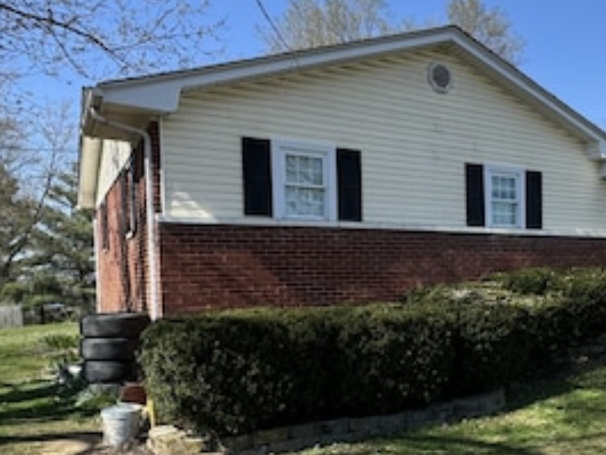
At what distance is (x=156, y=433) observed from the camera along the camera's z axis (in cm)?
660

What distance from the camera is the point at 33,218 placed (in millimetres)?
38514

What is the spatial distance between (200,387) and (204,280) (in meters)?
3.41

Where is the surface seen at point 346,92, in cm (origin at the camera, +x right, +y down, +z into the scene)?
(73, -202, 1076)

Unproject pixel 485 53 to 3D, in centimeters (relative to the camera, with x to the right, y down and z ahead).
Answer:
(319, -298, 1181)

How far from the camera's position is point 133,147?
11.5 metres

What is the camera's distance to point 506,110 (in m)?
12.2

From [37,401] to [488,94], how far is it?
8.59 metres

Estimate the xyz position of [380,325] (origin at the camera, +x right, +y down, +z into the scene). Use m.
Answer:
(0.82, 1.02, 6.97)

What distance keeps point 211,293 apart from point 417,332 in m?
3.42

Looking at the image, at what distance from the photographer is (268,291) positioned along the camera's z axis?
9.80 meters

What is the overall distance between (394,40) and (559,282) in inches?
179

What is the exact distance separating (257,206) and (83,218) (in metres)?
32.4

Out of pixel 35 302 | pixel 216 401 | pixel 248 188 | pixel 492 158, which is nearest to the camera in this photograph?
pixel 216 401

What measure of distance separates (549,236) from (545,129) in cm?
204

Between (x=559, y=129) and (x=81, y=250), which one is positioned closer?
(x=559, y=129)

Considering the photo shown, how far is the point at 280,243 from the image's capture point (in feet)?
32.6

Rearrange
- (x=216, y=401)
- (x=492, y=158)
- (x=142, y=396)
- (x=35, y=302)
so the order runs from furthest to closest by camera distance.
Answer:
(x=35, y=302), (x=492, y=158), (x=142, y=396), (x=216, y=401)

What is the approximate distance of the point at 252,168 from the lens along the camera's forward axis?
996cm

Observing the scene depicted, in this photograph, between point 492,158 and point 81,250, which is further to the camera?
point 81,250

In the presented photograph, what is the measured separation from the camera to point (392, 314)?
7.21m

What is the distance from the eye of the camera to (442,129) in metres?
11.5
